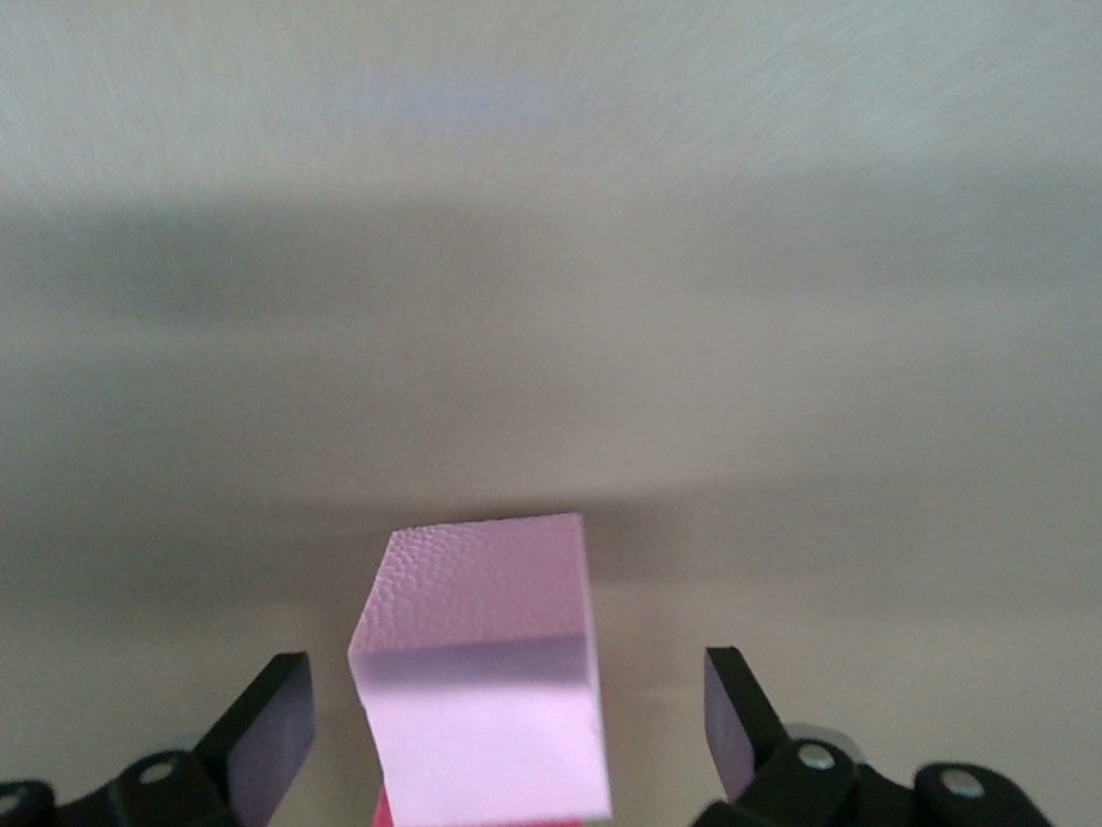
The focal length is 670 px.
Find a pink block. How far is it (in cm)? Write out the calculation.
Location: (472, 653)
Opposite edges: (359, 687), (595, 664)
Apparent span = sqrt((595 - 359)^2 + (687 - 664)^2) = 237 px
Actual span: about 5.5 cm
Depth = focal length * actual span / apparent span = 670 * 5.5 / 237 = 15.5 cm
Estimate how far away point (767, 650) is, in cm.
23.2
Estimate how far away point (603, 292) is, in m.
0.186
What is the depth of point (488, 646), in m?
0.153
